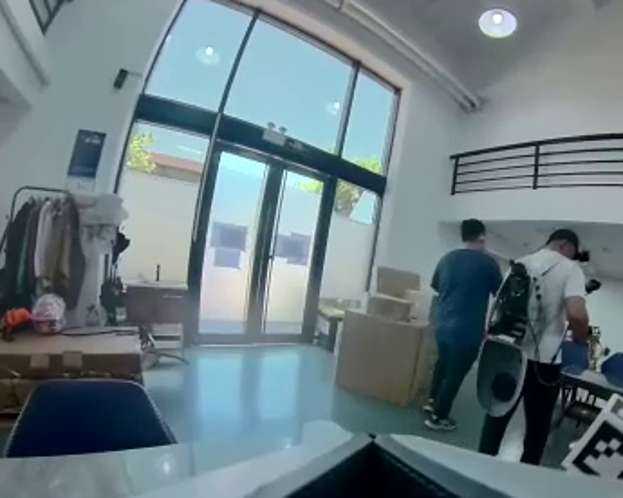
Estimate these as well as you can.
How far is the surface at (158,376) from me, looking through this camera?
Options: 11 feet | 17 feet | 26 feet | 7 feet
7 feet
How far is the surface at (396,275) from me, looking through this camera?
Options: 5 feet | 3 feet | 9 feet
9 feet
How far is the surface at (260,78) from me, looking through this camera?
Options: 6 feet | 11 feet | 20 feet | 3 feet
11 feet
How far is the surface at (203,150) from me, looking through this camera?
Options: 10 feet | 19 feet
10 feet
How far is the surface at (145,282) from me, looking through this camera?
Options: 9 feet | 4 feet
9 feet
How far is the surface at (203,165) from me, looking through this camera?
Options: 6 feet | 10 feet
10 feet
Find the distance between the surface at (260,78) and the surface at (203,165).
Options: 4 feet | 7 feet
4 feet
